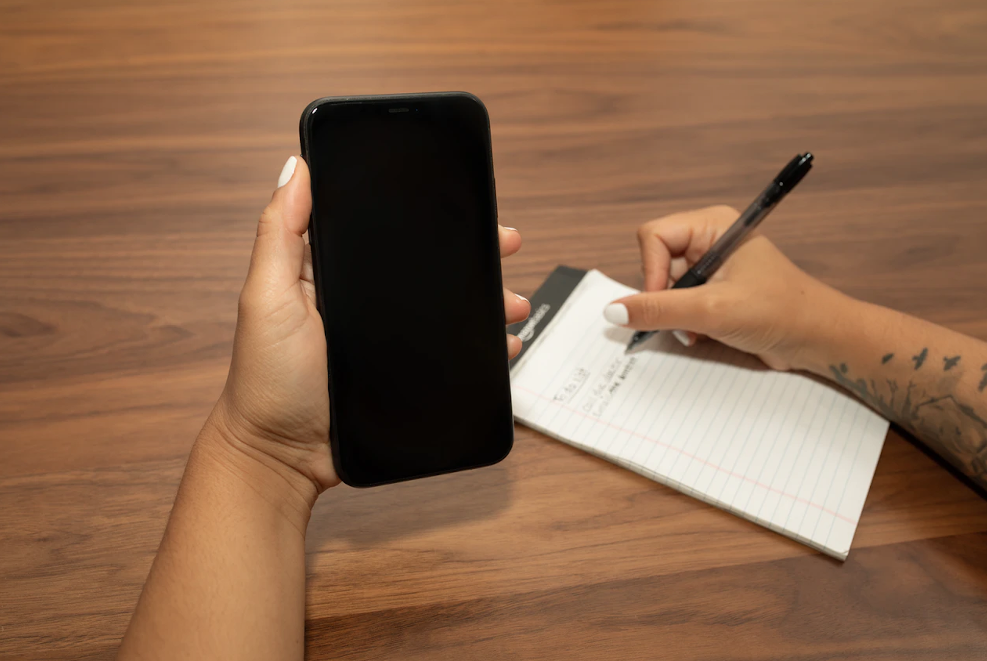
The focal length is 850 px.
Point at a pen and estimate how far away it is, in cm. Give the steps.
Location: (738, 230)
Edges: (626, 351), (810, 153)
Size in the image = sqrt((810 - 626)^2 + (351 - 153)^2) = 270 px
Real size ≈ 12.9 cm
Depth = focal length * real size / size in the image = 850 * 12.9 / 270 = 40.6 cm
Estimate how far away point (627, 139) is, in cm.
51.8
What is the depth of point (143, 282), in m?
0.422
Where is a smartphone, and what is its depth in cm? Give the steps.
Location: (409, 284)
Edges: (395, 95), (424, 474)
Size in the image = sqrt((424 - 395)^2 + (474 - 95)^2) = 380 px
Real size ≈ 14.8 cm
Depth = focal length * real size / size in the image = 850 * 14.8 / 380 = 33.1 cm
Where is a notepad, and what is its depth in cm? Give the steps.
Location: (697, 415)
Edges: (510, 329), (865, 492)
Size in the image = sqrt((865 - 510)^2 + (492 - 329)^2) = 391 px
Real size ≈ 17.7 cm
Depth = focal length * real size / size in the image = 850 * 17.7 / 391 = 38.5 cm
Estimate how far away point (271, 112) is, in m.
0.514
